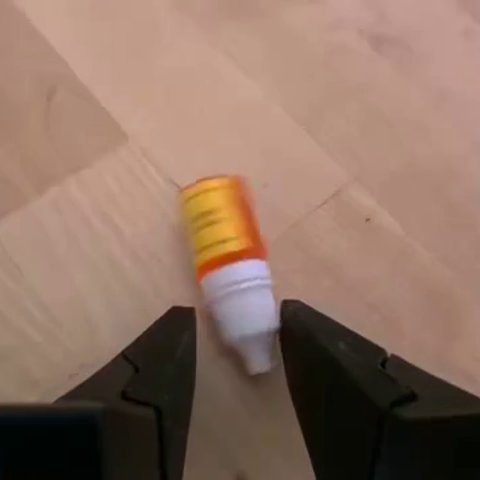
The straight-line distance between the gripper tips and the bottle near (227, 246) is 19 mm.
